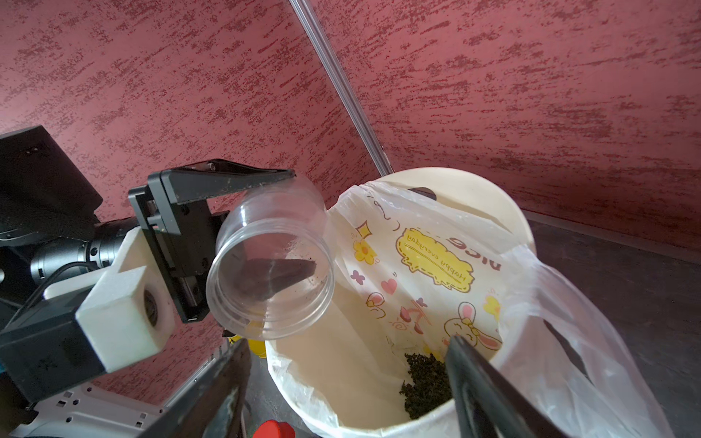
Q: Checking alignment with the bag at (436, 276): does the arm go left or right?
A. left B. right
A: B
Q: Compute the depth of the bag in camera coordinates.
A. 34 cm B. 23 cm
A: A
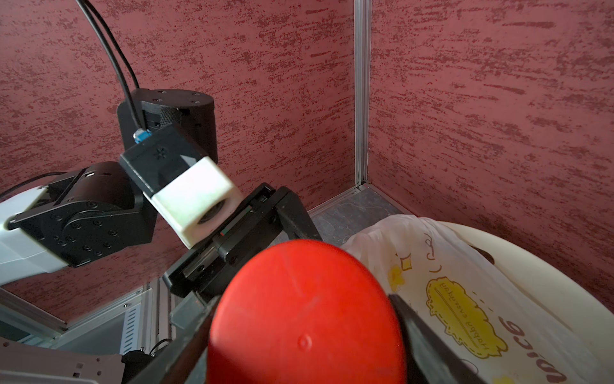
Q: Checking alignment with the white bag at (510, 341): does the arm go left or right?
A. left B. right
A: B
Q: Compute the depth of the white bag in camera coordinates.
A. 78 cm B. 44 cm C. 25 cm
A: C
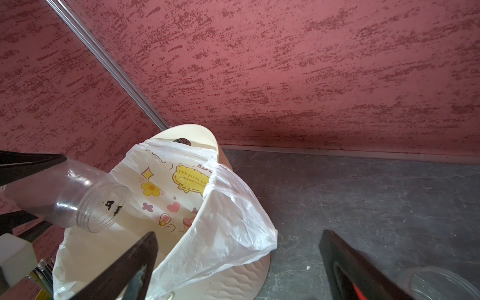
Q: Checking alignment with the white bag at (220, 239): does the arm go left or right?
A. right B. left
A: B
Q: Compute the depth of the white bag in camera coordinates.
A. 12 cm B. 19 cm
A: B
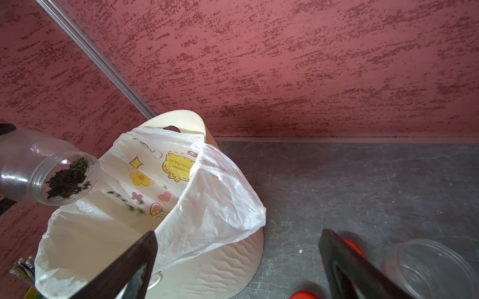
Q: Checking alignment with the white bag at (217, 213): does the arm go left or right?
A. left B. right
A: A
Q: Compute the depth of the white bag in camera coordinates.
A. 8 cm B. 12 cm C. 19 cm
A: C
